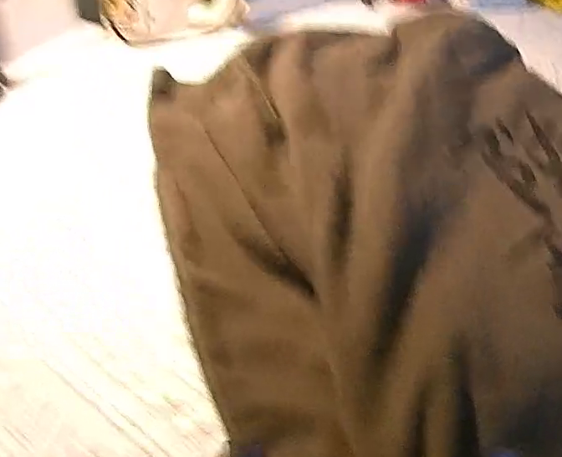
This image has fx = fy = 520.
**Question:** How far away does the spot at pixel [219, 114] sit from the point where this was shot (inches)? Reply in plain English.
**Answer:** The spot at pixel [219, 114] is at a depth of 10.5 inches.

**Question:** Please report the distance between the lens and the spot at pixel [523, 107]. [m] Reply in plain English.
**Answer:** Looking through the camera, the spot at pixel [523, 107] is about 0.274 meters away.

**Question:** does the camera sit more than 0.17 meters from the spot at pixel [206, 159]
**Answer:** yes

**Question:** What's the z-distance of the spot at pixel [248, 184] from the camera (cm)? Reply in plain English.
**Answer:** The camera is separated from the spot at pixel [248, 184] by 23.8 centimeters.

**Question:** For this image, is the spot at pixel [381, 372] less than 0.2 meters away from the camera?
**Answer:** yes

